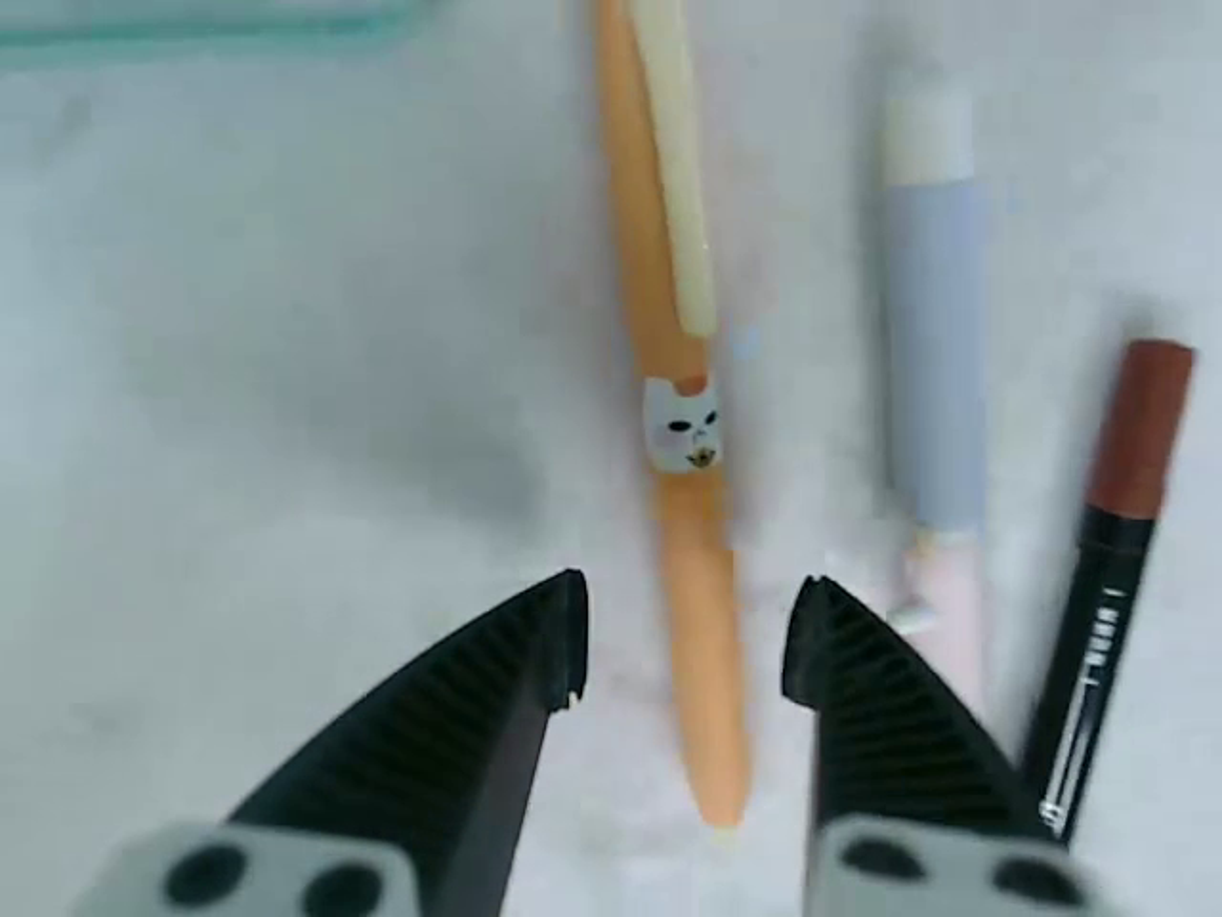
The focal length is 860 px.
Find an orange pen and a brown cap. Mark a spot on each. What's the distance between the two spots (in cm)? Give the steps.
Orange pen: pixel (678, 438), depth: about 12.9 cm
Brown cap: pixel (1144, 430), depth: about 12.9 cm
Offset in the image plane: about 7.0 cm
Depth offset = 12.9 - 12.9 = 0.0 cm
Straight-line distance = sqrt(offset in the image plane^2 + depth offset^2) = sqrt(7.0^2 + 0.0^2) = 7.0 cm
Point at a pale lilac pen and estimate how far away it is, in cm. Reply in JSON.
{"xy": [938, 400], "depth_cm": 13.2}
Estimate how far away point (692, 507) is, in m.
0.133
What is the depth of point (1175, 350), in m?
0.128
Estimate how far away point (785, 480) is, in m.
0.137
